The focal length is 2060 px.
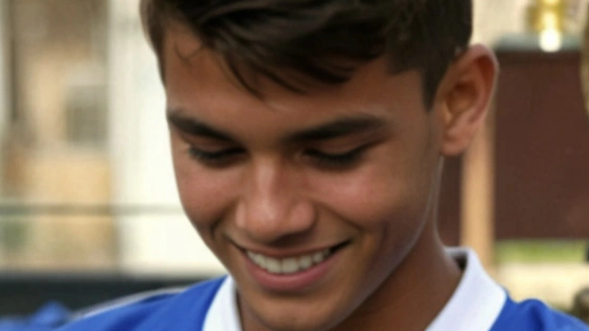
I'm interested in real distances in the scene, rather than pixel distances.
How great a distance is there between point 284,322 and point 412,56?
9.7 inches

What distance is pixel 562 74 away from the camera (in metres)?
3.98

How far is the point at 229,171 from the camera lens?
1.70 m

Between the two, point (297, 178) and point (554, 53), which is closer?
point (297, 178)

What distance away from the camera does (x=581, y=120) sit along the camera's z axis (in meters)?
4.16

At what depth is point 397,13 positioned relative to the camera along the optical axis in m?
1.67

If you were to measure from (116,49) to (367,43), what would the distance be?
41.9ft

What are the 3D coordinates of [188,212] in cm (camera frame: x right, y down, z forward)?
(-9, 4, 175)

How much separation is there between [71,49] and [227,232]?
12780 mm

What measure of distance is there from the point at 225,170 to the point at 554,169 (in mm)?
2605

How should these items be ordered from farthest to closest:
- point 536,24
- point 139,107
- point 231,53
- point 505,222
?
1. point 139,107
2. point 505,222
3. point 536,24
4. point 231,53

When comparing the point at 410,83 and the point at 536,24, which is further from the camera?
the point at 536,24

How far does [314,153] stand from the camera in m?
1.68

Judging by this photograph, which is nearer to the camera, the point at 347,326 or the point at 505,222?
the point at 347,326

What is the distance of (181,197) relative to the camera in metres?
1.78

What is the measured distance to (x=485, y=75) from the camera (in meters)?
1.82

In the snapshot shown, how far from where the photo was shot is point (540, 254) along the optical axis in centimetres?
772

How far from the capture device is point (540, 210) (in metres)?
4.29

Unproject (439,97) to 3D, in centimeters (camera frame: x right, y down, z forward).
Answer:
(12, -6, 177)

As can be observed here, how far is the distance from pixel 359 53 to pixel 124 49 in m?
12.7

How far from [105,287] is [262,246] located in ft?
11.1

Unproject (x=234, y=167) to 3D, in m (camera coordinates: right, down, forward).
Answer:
(-0.05, 0.00, 1.70)

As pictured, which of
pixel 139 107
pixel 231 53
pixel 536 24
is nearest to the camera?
pixel 231 53
